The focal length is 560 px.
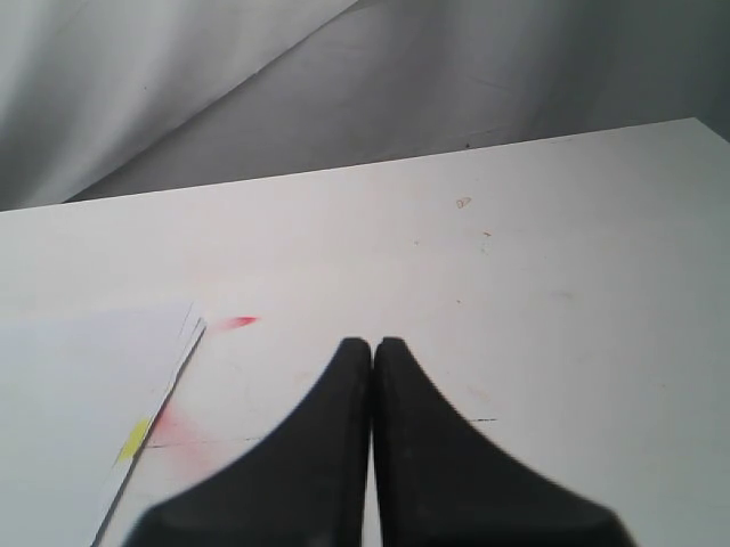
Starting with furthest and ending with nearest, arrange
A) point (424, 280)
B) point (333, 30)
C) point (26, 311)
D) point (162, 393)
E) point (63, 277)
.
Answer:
1. point (333, 30)
2. point (63, 277)
3. point (26, 311)
4. point (424, 280)
5. point (162, 393)

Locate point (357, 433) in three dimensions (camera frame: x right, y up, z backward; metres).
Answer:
(-0.001, -0.026, -0.079)

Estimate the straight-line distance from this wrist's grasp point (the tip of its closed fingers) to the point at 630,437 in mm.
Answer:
246

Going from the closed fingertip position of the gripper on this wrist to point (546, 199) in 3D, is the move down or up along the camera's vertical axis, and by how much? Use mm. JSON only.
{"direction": "up", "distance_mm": 82}

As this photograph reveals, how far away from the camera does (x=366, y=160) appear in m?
1.005

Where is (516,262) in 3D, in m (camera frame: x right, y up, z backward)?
(0.125, -0.010, -0.463)

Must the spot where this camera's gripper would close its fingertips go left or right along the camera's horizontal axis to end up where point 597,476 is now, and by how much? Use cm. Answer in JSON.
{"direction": "right", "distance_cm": 11.8}

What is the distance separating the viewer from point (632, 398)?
0.330 metres

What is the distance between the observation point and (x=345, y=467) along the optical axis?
6.8 cm

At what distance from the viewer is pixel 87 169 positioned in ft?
3.289

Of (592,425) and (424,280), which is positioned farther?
(424,280)

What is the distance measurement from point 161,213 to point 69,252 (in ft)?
0.346

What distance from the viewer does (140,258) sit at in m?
0.575

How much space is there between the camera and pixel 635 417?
12.54 inches

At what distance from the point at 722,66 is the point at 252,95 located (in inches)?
29.38

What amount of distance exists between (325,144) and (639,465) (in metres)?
0.782

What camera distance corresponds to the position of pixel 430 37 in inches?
34.65

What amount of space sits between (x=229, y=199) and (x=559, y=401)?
452 millimetres

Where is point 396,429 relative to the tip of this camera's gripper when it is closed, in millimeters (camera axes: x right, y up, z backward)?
(3, 8, 40)

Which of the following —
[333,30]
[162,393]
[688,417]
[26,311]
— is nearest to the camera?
[688,417]

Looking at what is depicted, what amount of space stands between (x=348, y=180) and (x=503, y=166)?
0.176 meters

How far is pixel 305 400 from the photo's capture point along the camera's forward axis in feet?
0.291

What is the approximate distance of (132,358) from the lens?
0.433 metres

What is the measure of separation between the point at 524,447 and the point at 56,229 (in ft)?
1.931

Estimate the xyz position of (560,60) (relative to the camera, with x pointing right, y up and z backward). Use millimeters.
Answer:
(310, 299, -894)

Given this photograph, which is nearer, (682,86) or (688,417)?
(688,417)

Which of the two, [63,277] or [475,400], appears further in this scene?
[63,277]
